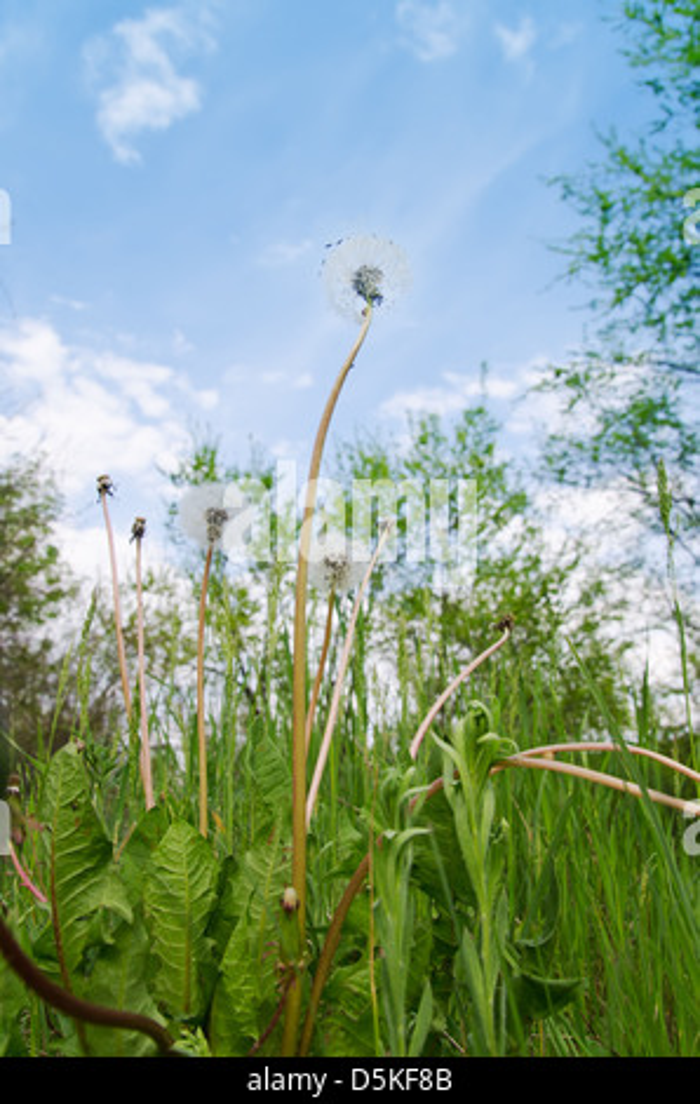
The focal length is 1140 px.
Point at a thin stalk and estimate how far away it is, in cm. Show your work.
Location: (297, 677)
Endpoints: (283, 1051), (367, 304)
Apparent size = √((367 − 283)² + (1051 − 304)²) = 752 px
Real size ≈ 36.0 cm
Depth = focal length × real size / apparent size = 1140 × 36.0 / 752 = 54.6 cm
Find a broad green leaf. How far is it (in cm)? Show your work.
Location: (78, 856)
Endpoints: (66, 745), (76, 966)
Apparent size = √((76 − 66)² + (966 − 745)²) = 221 px
Real size ≈ 11.7 cm
Depth = focal length × real size / apparent size = 1140 × 11.7 / 221 = 60.4 cm
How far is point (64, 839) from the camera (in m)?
0.600
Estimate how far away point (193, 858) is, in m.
0.611
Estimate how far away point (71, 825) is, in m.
0.601
